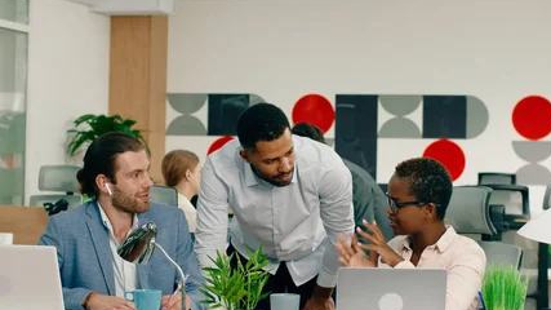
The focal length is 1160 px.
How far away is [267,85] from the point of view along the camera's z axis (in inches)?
480

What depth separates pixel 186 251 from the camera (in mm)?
4188

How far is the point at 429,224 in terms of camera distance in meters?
3.92

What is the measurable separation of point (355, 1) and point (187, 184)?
16.7 feet

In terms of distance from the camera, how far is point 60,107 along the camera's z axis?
1131 centimetres

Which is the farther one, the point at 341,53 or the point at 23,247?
the point at 341,53

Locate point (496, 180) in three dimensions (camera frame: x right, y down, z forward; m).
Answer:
(2.01, 0.23, 10.58)

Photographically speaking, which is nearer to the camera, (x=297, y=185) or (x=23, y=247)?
(x=23, y=247)

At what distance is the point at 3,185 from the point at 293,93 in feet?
10.8

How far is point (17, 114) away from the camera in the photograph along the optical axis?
10.6 metres

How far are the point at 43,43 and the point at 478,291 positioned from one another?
7.92m

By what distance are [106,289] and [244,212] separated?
26.7 inches

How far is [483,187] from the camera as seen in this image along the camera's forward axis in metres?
5.68

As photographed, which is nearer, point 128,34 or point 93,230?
point 93,230

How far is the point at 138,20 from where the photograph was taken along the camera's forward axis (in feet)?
40.5

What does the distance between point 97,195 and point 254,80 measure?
8107 millimetres

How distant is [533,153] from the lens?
11.6 meters

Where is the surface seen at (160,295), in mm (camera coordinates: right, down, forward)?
(-353, 430, 3563)

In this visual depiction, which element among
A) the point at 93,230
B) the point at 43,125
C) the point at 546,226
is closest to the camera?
the point at 546,226

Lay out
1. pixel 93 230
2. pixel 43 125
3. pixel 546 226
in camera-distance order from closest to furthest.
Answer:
pixel 546 226, pixel 93 230, pixel 43 125

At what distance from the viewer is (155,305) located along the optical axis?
3.51 m

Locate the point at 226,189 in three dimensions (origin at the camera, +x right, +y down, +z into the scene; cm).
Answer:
(-18, 13, 437)

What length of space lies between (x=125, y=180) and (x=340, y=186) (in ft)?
2.66
